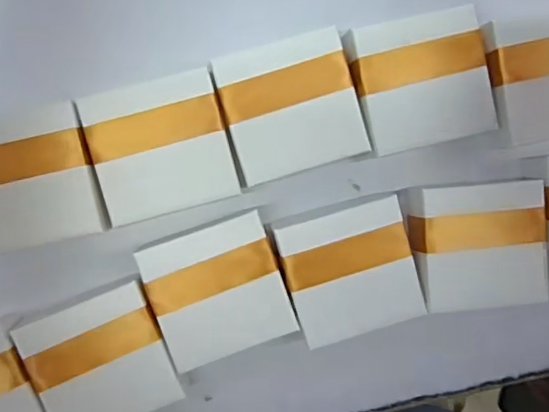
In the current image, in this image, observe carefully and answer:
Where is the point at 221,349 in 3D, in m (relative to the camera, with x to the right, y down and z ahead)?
(-0.029, 0.079, 0.292)

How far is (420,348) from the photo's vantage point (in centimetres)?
33.5

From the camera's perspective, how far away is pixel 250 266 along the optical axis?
0.293m

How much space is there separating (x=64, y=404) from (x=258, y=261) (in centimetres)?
12.8

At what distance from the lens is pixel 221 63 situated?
0.915ft

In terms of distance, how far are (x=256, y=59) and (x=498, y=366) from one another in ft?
0.780

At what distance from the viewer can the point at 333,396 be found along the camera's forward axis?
0.326 meters

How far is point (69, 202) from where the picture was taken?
0.903ft

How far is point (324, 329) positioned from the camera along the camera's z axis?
11.55 inches

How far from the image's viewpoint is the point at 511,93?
29.1 cm

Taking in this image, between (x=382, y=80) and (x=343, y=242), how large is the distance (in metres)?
0.090

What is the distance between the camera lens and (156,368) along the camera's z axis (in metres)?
0.285

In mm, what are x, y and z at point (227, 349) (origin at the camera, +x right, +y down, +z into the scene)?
(-26, 79, 293)

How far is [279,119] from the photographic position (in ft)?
0.938

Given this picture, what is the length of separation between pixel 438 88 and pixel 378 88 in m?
0.033

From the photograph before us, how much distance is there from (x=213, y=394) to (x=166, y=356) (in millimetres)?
51

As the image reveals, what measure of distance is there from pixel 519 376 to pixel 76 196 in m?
0.283

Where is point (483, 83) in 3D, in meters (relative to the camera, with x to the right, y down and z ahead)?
(0.113, -0.066, 0.290)
